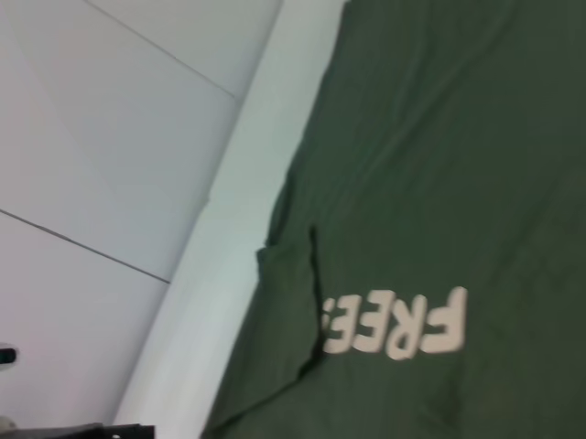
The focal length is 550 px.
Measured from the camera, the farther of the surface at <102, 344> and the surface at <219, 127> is the surface at <219, 127>.
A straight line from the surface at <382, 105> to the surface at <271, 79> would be 17.5 inches long.
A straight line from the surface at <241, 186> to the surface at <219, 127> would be 9.4 inches long.
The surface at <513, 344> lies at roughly 13.2 inches from the camera.
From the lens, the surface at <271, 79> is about 39.9 inches away.
